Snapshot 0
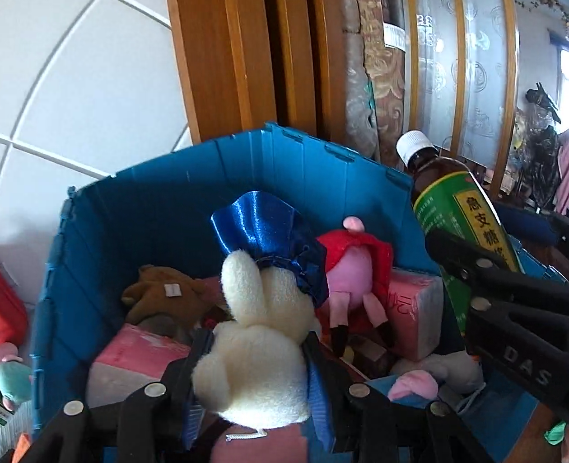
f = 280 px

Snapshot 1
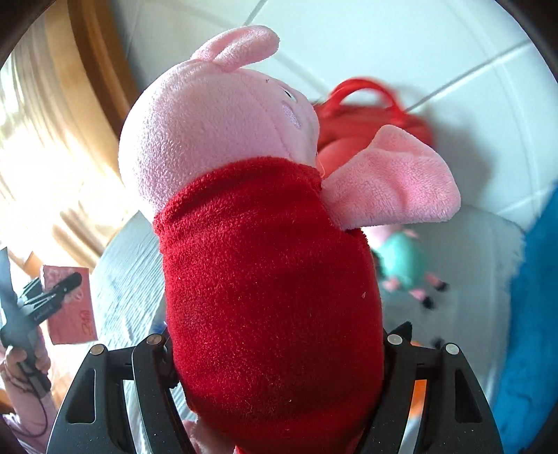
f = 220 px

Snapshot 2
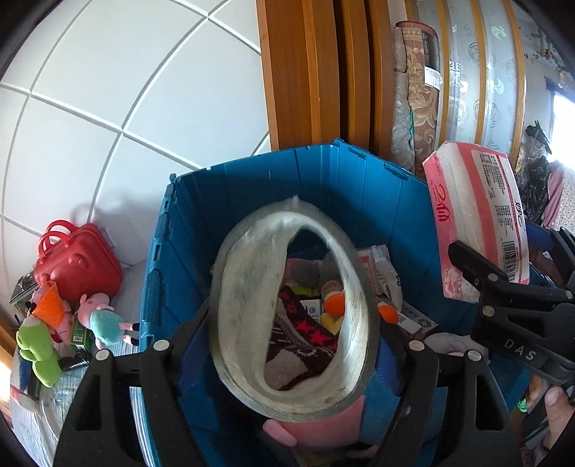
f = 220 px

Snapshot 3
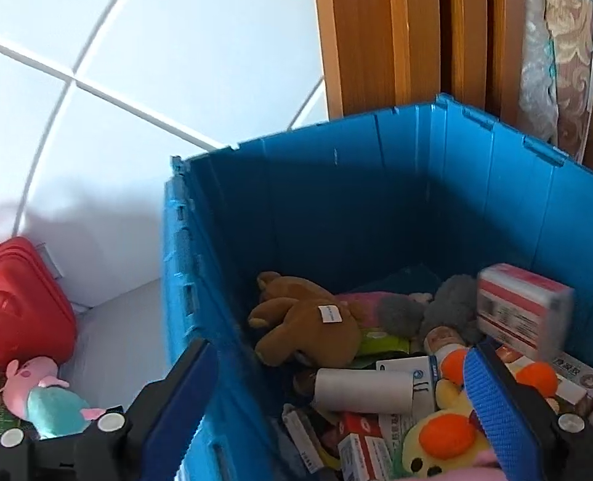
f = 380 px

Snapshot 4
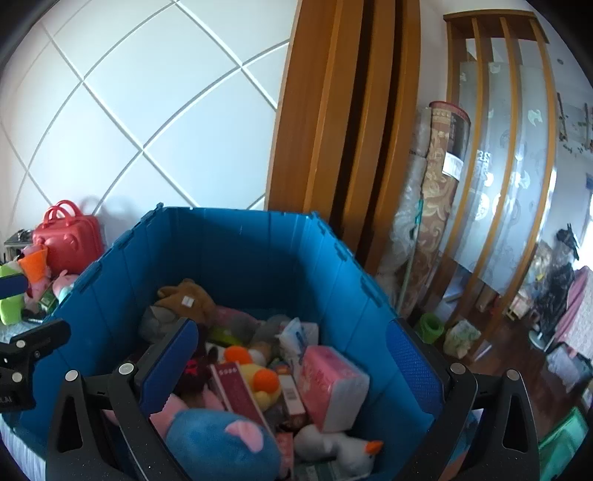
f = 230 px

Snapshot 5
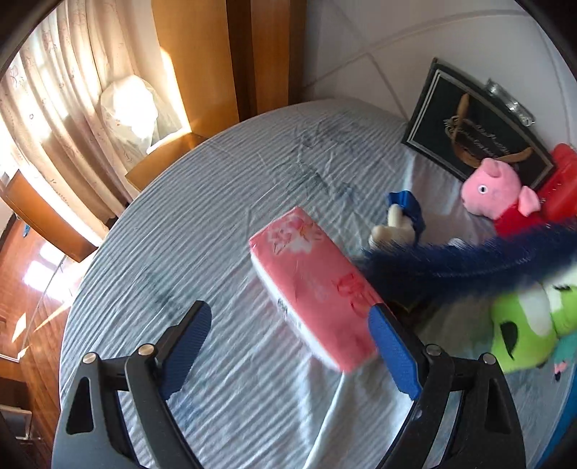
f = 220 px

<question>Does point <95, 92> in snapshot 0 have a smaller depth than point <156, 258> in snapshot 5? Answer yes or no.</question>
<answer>no</answer>
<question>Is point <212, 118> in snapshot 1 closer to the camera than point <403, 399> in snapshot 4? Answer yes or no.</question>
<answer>yes</answer>
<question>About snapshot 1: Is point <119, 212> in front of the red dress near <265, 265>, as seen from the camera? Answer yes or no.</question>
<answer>no</answer>
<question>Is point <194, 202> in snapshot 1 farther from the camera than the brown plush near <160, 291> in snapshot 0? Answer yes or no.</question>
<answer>no</answer>
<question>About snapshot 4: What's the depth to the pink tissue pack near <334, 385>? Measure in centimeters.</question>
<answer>22.5</answer>
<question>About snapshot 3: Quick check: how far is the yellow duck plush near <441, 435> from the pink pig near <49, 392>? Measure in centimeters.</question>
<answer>52.3</answer>
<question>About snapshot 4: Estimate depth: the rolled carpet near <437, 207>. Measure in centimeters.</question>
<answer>80.7</answer>
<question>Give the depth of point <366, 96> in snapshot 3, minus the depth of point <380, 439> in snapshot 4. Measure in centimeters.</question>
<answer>45.2</answer>
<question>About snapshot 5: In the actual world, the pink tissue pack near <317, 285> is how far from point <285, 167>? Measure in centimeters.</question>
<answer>21.1</answer>
